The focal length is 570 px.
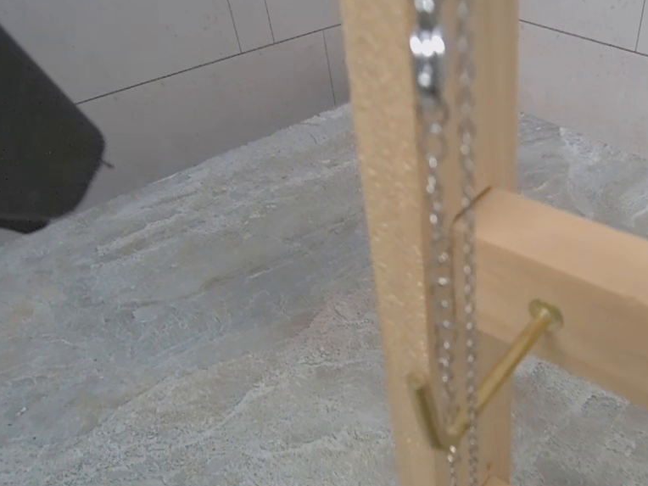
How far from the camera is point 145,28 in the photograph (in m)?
0.583

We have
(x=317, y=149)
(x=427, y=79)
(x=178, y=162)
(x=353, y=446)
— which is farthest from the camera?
(x=178, y=162)

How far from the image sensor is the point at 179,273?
435mm

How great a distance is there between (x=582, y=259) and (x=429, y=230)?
25 millimetres

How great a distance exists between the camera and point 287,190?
0.502m

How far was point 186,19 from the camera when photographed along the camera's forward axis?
0.596 meters

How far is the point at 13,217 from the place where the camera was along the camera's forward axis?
11.0 centimetres

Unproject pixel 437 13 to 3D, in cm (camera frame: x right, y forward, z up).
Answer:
(1.5, 7.4, 2.7)

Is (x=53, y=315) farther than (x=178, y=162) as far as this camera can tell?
No

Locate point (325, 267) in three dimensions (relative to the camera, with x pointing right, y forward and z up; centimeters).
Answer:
(0.4, 41.4, -1.8)

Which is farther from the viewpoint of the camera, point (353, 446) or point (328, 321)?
point (328, 321)

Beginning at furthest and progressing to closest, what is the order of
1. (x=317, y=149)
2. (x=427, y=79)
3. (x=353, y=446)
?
(x=317, y=149)
(x=353, y=446)
(x=427, y=79)

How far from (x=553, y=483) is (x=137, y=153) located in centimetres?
49.4

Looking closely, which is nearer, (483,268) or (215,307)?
(483,268)

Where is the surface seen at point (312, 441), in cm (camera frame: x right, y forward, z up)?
(-0.4, 30.0, -9.6)

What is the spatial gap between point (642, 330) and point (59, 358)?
37.3 centimetres

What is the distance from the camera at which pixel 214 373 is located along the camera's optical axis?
353 mm

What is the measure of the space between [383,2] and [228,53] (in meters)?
0.577

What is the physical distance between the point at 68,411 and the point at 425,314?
307 mm

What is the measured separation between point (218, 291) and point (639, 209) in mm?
310

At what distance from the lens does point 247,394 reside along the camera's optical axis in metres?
0.335

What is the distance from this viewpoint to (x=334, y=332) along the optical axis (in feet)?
1.184

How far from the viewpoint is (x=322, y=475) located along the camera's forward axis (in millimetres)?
283
